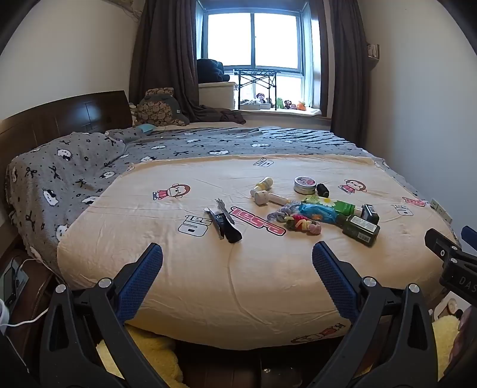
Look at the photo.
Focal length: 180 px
Say the depth of the round tin.
a: 98.9 cm b: 194.4 cm c: 50.3 cm
c
Say the depth of the cream blanket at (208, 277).
a: 27.9 cm b: 62.5 cm c: 93.6 cm d: 41.8 cm
a
Say the depth of the blue snack packet.
a: 40.0 cm b: 73.3 cm
a
Say the depth of the light green tube.
a: 77.1 cm b: 43.0 cm
b
Say the depth of the dark green bottle.
a: 7.4 cm b: 15.3 cm c: 31.4 cm
c
